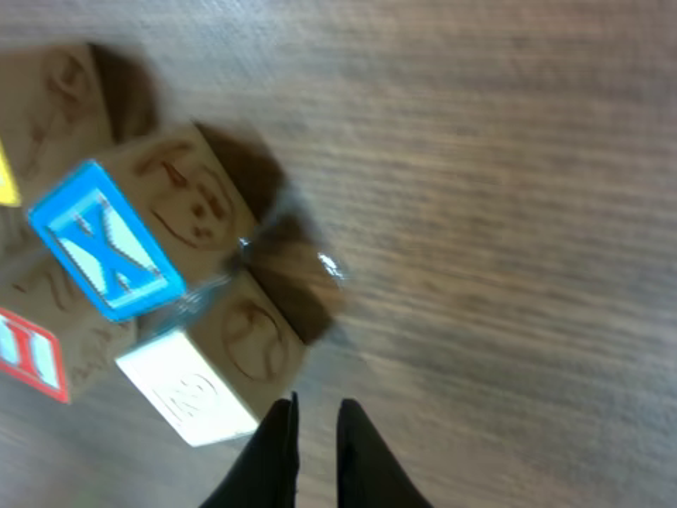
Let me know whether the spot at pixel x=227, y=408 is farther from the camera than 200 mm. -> No.
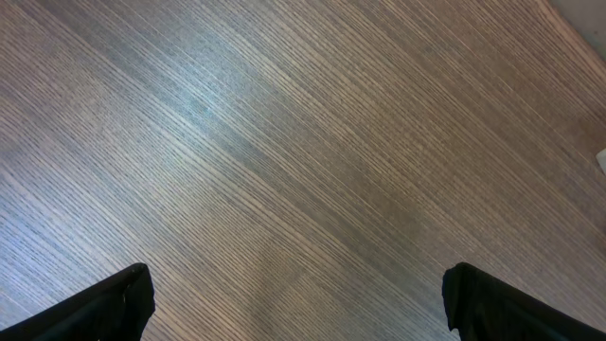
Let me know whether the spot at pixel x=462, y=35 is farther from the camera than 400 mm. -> No.
